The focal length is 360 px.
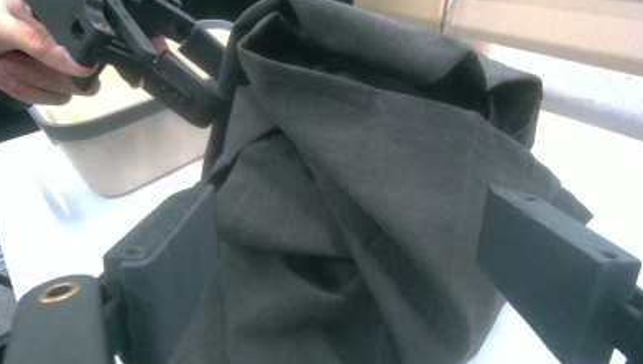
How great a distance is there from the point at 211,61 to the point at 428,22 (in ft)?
5.698

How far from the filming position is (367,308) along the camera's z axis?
160 millimetres

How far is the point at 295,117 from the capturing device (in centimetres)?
14.7

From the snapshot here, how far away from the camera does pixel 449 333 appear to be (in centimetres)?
14.7

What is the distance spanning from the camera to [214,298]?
0.611 feet

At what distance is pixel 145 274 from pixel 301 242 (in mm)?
98

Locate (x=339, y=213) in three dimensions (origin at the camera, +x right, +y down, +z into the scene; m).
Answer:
(0.008, 0.013, 0.151)

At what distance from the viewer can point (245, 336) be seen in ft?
0.545

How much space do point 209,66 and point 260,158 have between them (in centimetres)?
13.9

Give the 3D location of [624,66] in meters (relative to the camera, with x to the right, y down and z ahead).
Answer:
(1.117, -0.426, 1.329)

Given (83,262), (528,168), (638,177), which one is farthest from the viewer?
(638,177)

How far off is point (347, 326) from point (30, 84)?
0.228 metres

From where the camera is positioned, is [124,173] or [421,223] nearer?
[421,223]

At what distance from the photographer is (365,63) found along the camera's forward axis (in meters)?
0.158

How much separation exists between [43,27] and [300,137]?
5.91 inches

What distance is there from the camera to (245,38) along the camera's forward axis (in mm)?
147

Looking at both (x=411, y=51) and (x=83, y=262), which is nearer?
(x=411, y=51)

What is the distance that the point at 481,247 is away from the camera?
99 mm

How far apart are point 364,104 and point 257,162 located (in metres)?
0.056

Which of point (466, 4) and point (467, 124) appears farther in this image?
point (466, 4)

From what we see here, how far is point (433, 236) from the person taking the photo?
0.464 ft

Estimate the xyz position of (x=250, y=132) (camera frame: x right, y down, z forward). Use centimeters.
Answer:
(-3.5, -2.4, 17.5)

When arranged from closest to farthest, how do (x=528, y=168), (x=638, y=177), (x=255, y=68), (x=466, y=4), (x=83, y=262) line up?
(x=255, y=68) < (x=528, y=168) < (x=83, y=262) < (x=638, y=177) < (x=466, y=4)
